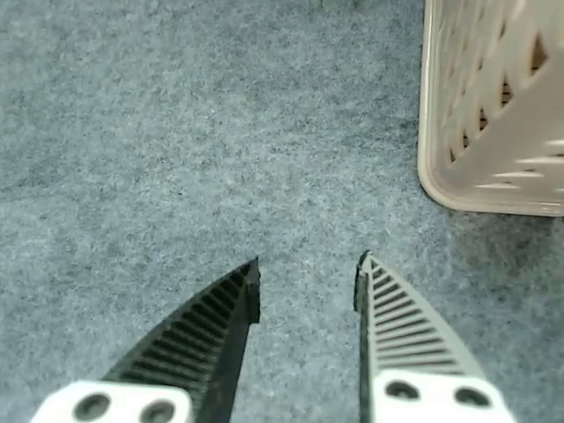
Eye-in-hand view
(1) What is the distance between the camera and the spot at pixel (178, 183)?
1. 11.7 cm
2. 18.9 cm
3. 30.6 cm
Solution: 2
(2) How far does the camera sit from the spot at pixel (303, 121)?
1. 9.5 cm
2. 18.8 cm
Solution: 2
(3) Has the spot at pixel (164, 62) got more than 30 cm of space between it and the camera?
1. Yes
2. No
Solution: 2
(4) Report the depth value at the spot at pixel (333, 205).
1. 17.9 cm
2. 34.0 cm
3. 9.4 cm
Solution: 1
